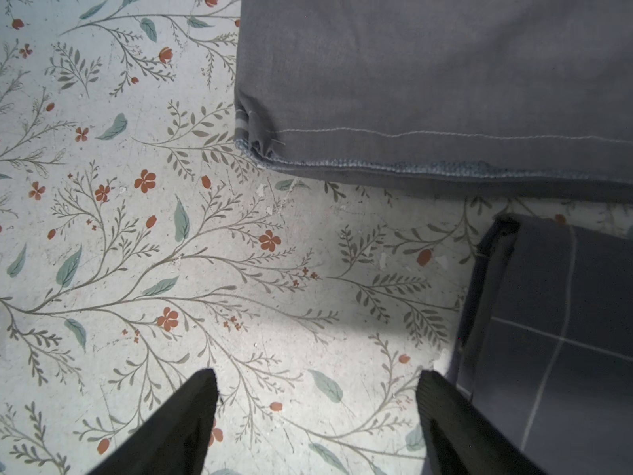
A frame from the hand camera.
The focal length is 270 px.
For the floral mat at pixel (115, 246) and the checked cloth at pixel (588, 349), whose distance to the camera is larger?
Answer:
floral mat
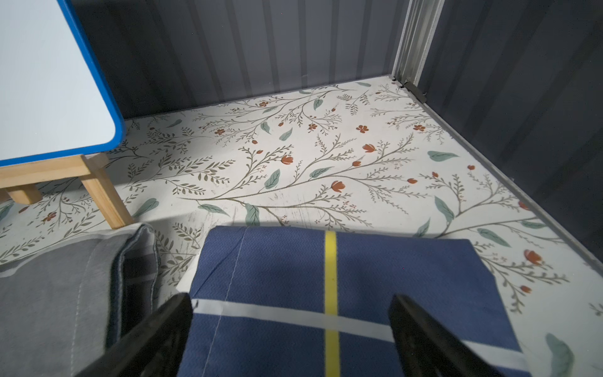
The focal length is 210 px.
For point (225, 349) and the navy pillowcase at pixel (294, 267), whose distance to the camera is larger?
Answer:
navy pillowcase at pixel (294, 267)
